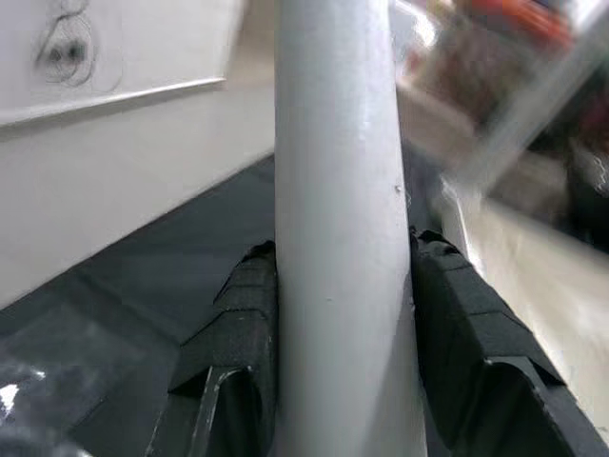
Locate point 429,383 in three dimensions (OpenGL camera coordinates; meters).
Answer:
(0.025, -0.032, -0.076)

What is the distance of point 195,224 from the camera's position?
33.4 cm

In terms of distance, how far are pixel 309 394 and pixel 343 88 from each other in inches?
2.56

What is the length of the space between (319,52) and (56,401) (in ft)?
0.688

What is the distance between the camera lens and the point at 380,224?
81 millimetres

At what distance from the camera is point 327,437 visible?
70 mm

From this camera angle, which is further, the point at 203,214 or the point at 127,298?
the point at 203,214

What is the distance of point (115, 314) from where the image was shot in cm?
23.8

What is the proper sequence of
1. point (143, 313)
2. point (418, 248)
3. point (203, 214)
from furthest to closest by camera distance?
point (203, 214), point (143, 313), point (418, 248)

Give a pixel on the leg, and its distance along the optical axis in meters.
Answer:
(342, 238), 0.078 meters

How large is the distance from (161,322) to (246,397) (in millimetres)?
205

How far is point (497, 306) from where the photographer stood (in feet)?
0.219

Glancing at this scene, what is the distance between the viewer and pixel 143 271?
0.889ft

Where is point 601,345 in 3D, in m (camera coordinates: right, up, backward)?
(0.251, -0.104, -0.324)

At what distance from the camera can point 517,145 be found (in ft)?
1.382

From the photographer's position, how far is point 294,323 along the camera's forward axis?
0.078 meters

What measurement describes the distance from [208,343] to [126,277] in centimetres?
22.7

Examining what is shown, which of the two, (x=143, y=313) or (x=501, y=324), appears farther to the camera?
(x=143, y=313)
